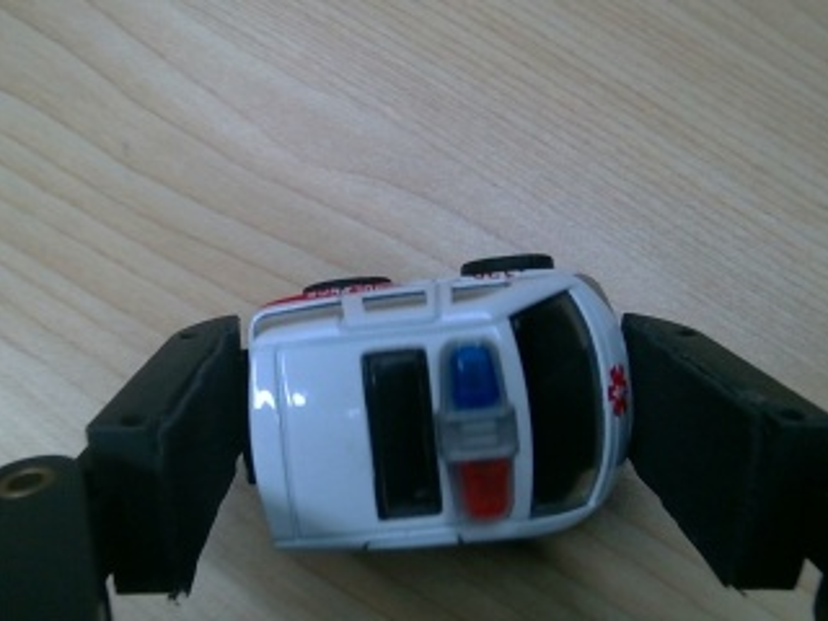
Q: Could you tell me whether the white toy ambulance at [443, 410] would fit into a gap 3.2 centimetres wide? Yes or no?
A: No
